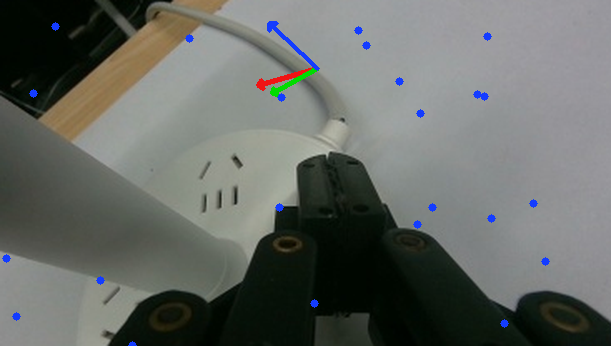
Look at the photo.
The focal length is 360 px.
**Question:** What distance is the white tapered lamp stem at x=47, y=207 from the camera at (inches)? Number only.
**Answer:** 2.4

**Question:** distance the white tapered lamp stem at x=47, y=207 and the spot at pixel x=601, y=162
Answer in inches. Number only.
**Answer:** 6.2

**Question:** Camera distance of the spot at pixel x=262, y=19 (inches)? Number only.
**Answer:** 8.8

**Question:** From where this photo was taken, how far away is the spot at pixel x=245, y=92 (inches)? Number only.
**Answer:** 7.8

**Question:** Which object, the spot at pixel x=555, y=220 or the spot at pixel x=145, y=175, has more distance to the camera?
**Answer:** spot at pixel x=145, y=175

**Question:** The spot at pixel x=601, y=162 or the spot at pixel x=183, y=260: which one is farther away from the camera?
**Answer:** spot at pixel x=601, y=162

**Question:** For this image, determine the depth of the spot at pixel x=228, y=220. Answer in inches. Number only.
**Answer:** 4.9

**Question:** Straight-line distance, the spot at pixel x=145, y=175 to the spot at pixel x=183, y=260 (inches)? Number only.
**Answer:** 4.7

